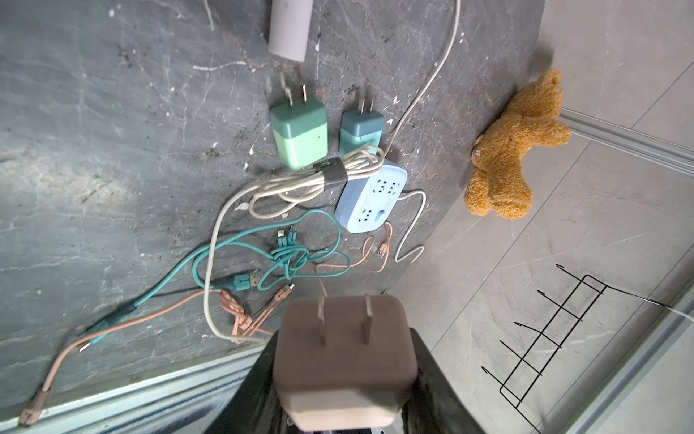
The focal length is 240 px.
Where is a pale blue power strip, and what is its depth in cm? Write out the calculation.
Location: (369, 196)
Edge pixels: (351, 232), (387, 161)
Apparent size = √((387 − 351)² + (232 − 161)²) = 80 px
Actual size ≈ 9.8 cm
Depth = focal length × actual size / apparent size = 240 × 9.8 / 80 = 29.4 cm
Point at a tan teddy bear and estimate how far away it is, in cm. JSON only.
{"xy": [526, 127], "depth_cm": 49.4}
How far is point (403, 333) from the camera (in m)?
0.075
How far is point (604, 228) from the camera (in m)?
0.584
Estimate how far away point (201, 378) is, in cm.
31.7
